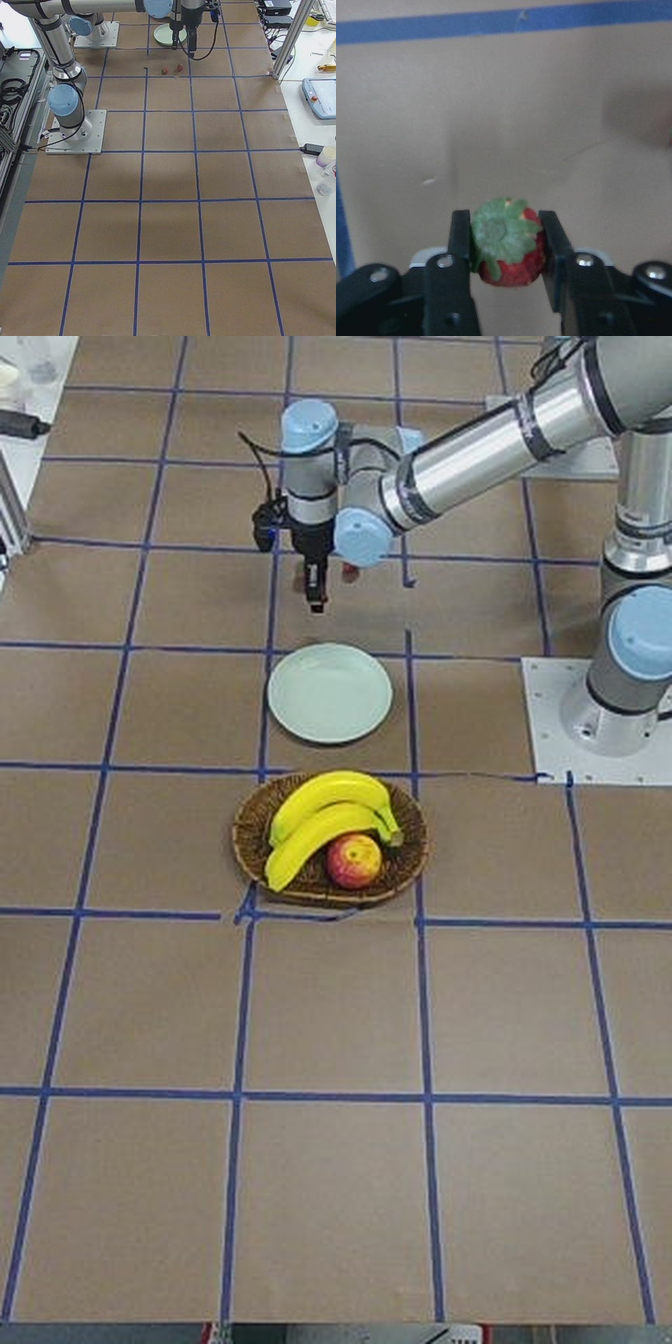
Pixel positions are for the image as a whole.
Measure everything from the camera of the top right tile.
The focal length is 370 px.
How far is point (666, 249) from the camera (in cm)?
19.7
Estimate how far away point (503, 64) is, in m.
0.170
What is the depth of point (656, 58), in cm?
16.8
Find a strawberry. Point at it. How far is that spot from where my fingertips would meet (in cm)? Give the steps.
Where the fingertips would meet: pixel (505, 234), depth ≈ 15.9 cm
Strawberry: pixel (508, 240), depth ≈ 13.5 cm
Ahead = object depth − fingertip depth = 13.5 − 15.9 = -2.4 cm
Right of the fingertips ≈ -0.1 cm
Down from the fingertips ≈ -0.4 cm
Distance = √(ahead² + right² + down²) = √((-2.4)² + (-0.1)² + (-0.4)²) = 2.4 cm
